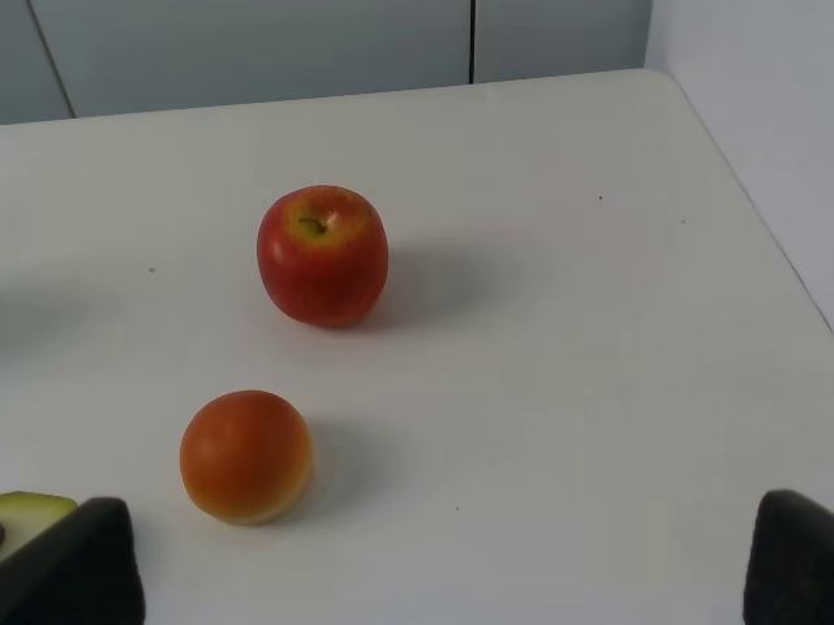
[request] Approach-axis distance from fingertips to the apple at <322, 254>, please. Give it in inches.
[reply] 12.9 inches
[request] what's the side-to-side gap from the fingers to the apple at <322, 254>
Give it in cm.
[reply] left 5.6 centimeters
